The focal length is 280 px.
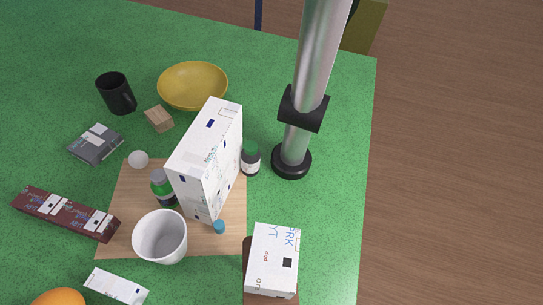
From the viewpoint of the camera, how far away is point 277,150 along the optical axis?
66.0 cm

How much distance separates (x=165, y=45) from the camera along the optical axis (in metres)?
0.91

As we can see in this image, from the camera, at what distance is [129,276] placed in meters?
0.51

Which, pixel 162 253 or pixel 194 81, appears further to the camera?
pixel 194 81

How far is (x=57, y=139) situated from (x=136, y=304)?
458 mm

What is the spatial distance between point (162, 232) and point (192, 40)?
2.197 feet

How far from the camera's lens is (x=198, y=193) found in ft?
1.51

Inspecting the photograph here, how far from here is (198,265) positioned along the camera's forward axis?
533 millimetres

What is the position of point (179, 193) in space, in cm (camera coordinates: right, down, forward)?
(-16.2, 7.2, 48.8)

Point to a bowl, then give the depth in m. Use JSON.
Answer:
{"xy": [191, 85], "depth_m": 0.809}

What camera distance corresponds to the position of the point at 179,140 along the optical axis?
27.45 inches

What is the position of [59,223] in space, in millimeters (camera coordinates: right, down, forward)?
(-398, 133, 521)

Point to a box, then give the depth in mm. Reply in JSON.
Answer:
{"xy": [116, 287], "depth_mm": 443}

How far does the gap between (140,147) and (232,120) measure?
319 millimetres

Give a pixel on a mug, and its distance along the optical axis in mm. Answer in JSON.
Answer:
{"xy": [117, 94], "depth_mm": 676}

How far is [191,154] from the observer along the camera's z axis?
1.440ft

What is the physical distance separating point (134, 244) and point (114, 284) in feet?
0.22

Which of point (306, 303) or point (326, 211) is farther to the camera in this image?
point (326, 211)

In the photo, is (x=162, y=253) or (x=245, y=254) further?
(x=162, y=253)

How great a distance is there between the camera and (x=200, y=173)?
42.0 cm
